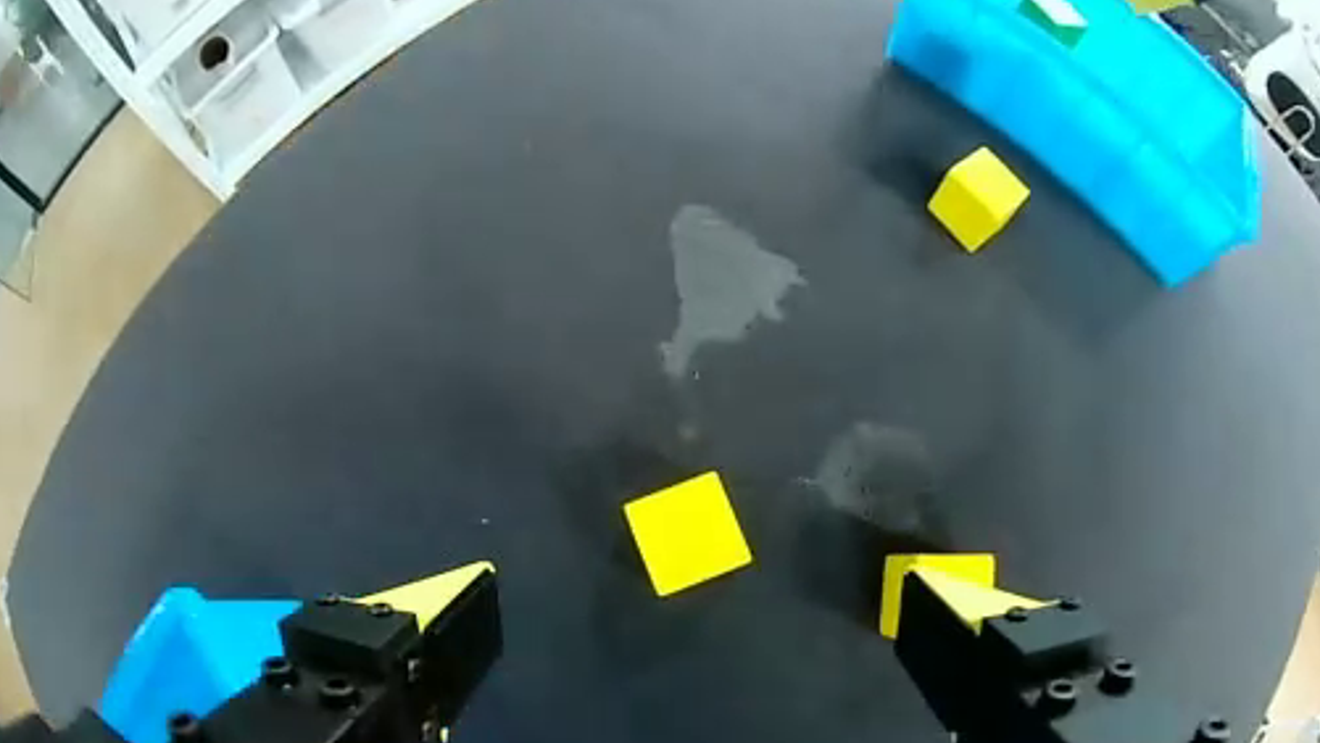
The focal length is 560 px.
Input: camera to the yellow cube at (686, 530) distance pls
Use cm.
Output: It's about 16.1 cm away.
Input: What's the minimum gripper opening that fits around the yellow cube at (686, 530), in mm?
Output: Approximately 31 mm.
